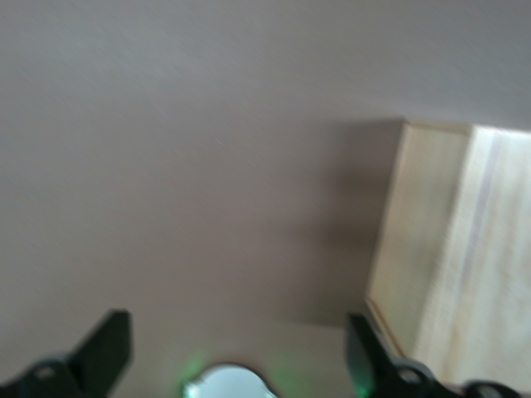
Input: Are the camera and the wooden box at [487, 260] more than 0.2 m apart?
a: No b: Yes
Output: b
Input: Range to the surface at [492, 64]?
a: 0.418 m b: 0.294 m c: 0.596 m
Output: c
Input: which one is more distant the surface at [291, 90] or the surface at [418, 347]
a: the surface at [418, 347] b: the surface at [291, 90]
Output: b
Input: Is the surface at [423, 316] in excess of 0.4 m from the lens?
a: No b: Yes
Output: b
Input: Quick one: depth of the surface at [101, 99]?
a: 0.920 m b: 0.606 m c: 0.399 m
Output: b
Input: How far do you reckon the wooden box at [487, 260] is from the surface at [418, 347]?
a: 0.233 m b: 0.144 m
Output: b
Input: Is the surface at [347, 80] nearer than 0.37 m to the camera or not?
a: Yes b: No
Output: b
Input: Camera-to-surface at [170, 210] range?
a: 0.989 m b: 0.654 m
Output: b
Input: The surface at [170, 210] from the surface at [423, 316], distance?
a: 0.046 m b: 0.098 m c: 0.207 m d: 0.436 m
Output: d
